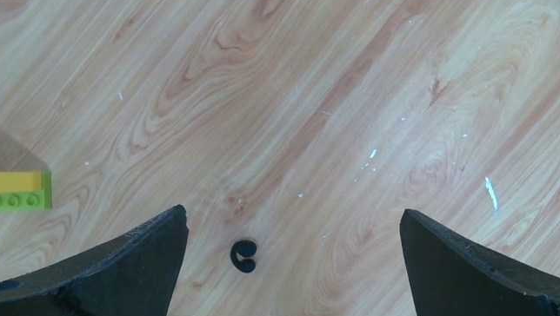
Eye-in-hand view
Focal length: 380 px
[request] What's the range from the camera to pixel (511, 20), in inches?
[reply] 12.2 inches
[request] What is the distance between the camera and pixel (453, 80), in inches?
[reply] 12.3 inches
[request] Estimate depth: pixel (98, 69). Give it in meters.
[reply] 0.328 meters
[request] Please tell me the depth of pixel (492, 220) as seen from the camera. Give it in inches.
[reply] 12.0 inches
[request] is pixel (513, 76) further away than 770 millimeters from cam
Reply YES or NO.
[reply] NO
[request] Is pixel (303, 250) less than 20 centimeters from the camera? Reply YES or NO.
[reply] NO
